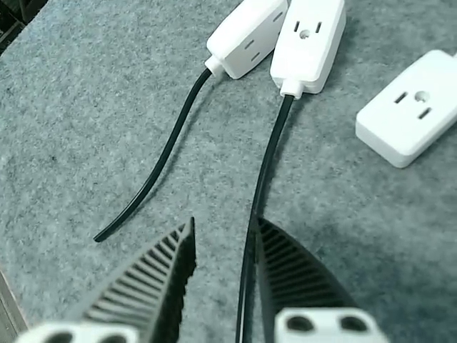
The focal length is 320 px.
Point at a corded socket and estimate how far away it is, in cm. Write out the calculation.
Position in the image: (243, 39)
Opposite edges: (229, 16), (267, 54)
Size in the image = √((267 - 229)² + (54 - 16)²) = 54 px
Physical size ≈ 3.2 cm
Depth = focal length × physical size / size in the image = 320 × 3.2 / 54 = 19.0 cm
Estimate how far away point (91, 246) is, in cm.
20.3
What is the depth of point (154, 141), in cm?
21.4
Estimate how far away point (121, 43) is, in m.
0.261
